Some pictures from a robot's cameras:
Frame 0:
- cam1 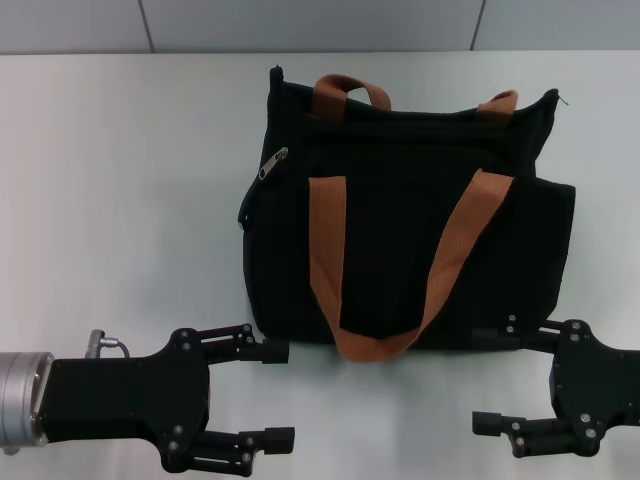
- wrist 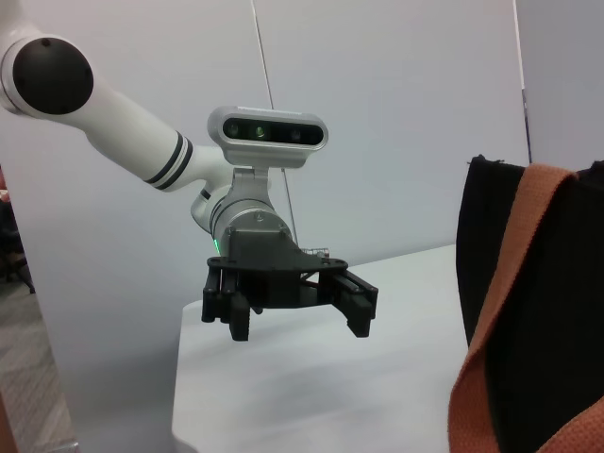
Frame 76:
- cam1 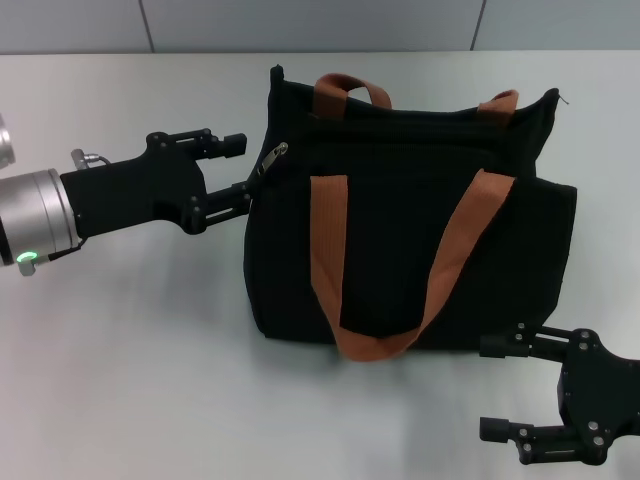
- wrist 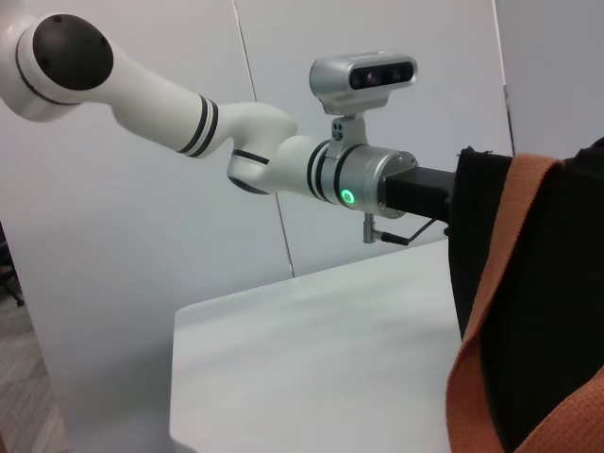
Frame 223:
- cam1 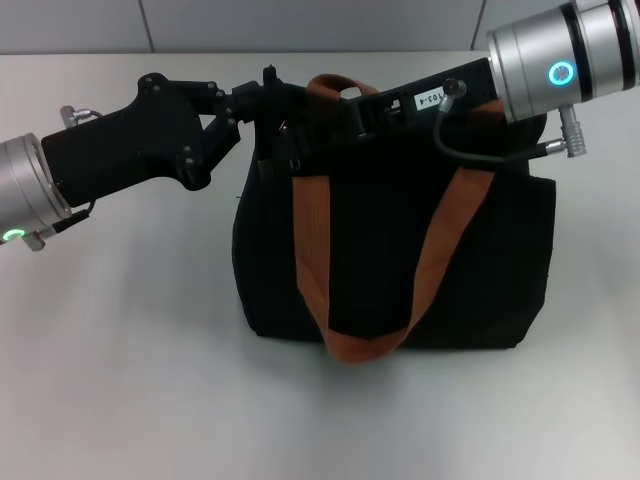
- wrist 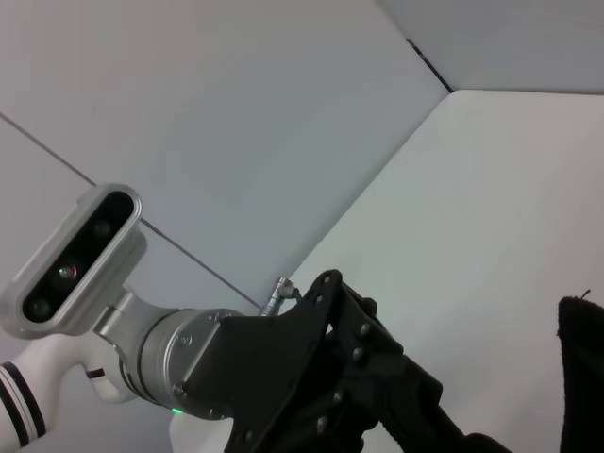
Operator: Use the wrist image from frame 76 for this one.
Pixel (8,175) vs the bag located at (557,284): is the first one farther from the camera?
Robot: Yes
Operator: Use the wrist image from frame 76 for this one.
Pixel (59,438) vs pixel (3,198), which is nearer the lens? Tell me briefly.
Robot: Pixel (3,198) is closer to the camera.
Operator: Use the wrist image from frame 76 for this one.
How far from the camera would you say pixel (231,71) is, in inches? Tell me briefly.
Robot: Around 33.8 inches.
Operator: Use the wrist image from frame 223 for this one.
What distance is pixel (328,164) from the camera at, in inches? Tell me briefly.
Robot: 31.2 inches.
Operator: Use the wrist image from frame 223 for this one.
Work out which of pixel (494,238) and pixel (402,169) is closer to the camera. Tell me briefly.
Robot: Looks like pixel (494,238).
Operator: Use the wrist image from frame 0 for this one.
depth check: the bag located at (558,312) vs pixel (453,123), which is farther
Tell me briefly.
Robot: Pixel (453,123) sits farther back.
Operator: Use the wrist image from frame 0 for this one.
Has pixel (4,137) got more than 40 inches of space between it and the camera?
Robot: No
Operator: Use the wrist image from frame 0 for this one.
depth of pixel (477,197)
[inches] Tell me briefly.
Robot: I'd estimate 14.1 inches.
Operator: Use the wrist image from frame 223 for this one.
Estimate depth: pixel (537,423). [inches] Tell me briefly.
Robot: That's 15.7 inches.
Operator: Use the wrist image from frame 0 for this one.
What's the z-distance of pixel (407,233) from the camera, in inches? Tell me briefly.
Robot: Roughly 37.4 inches from the viewpoint.
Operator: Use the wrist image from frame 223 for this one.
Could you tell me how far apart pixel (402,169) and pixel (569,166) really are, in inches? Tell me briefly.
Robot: The distance is about 10.0 inches.
